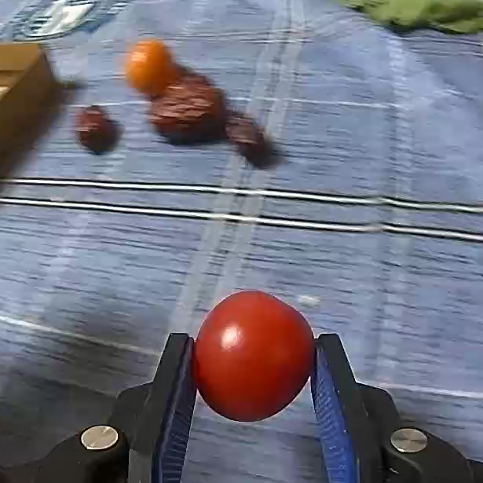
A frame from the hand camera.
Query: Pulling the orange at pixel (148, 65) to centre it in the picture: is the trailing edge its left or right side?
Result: Left.
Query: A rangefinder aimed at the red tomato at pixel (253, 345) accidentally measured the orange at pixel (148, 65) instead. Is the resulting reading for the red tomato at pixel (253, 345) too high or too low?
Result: Too high.
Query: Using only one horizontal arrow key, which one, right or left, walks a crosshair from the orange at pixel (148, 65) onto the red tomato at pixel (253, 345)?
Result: Right.
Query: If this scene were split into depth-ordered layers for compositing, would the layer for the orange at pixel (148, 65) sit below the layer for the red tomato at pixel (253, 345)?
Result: Yes.
